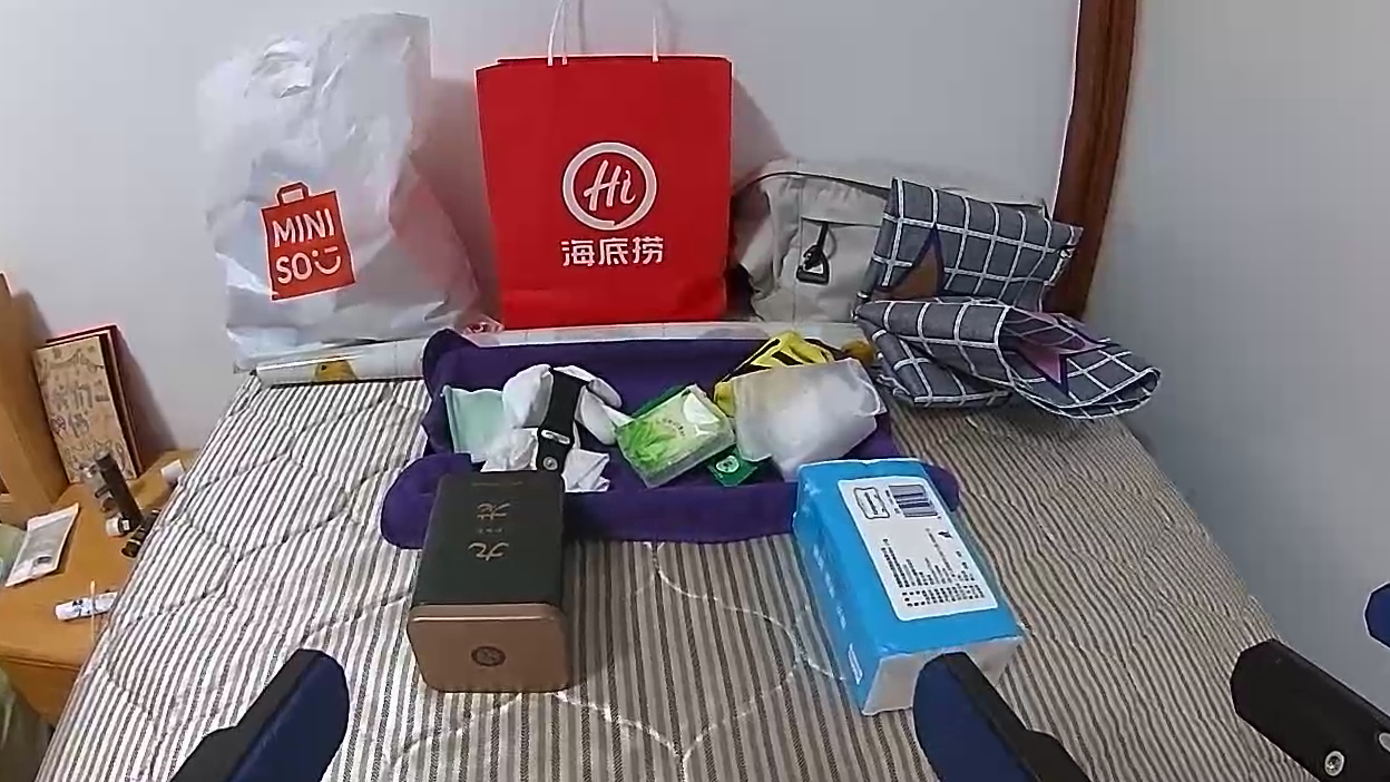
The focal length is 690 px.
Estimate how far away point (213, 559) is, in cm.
43.3
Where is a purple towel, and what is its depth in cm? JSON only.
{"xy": [688, 514], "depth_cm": 44.3}
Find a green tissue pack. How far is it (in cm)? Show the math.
Location: (674, 433)
Edge pixels: (624, 459), (721, 409)
Span in the image = √((721 - 624)² + (459 - 409)²) = 109 px
True span ≈ 7.9 cm
Distance from the camera = focal length × true span / span in the image = 690 × 7.9 / 109 = 50.0 cm
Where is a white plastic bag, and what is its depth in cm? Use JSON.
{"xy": [321, 213], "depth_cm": 52.7}
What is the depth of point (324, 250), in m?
0.544
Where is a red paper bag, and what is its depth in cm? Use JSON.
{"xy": [605, 191], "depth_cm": 59.2}
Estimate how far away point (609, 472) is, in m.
0.506
